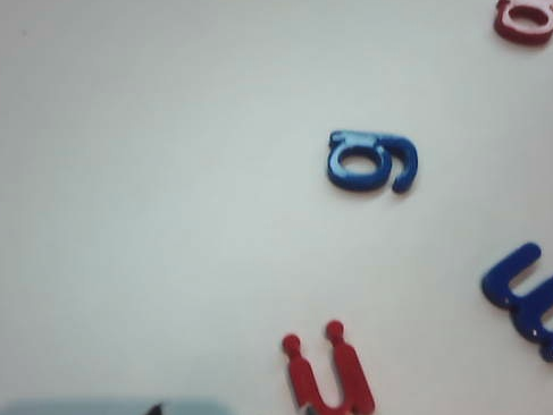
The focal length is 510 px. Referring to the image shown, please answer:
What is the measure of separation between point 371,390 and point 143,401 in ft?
0.224

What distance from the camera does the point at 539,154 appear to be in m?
0.188

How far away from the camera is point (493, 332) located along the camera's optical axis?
0.523 feet

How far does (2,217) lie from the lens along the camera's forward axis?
0.183 m

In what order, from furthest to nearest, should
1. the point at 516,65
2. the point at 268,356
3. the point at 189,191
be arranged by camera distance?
the point at 516,65
the point at 189,191
the point at 268,356

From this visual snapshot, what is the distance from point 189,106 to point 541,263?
0.456ft

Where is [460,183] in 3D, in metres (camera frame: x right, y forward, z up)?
(0.066, 0.184, 0.009)

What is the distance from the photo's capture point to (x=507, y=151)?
18.9cm

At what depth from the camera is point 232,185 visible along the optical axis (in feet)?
0.612

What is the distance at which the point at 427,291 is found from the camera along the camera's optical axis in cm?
16.6

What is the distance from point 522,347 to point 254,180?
103 mm

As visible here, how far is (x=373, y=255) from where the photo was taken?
0.565 feet

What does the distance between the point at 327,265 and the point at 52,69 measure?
0.139 metres

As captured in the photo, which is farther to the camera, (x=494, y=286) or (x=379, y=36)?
(x=379, y=36)

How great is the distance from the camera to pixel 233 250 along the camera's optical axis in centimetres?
17.5

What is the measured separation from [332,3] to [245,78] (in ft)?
0.179

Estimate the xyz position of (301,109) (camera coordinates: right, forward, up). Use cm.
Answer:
(1.0, 20.1, 3.8)

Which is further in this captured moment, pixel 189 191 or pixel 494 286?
pixel 189 191

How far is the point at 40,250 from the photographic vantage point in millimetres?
177

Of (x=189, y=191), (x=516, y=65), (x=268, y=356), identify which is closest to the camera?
(x=268, y=356)

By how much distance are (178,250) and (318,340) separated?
0.056 m

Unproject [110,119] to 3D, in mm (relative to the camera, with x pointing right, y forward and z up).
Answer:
(-64, 202, 34)

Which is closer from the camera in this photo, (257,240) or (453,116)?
(257,240)
